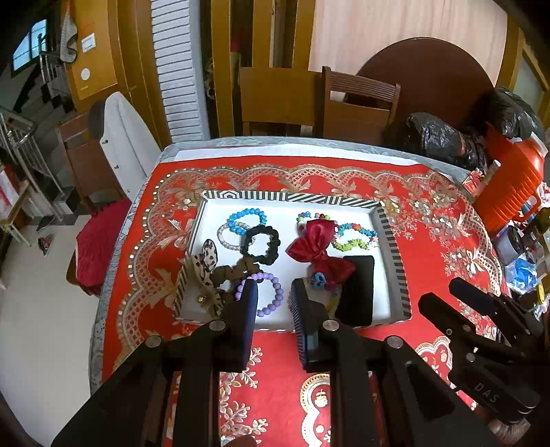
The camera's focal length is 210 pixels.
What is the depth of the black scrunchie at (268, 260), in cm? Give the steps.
Real size ≈ 5.5 cm
Edge pixels: (244, 238), (277, 248)
Apparent size = √((277 - 244)² + (248 - 238)²) = 34 px
Distance = focal length × real size / apparent size = 210 × 5.5 / 34 = 34.0 cm
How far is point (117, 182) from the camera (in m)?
0.732
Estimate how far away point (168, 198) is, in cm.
39.7
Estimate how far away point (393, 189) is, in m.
0.455
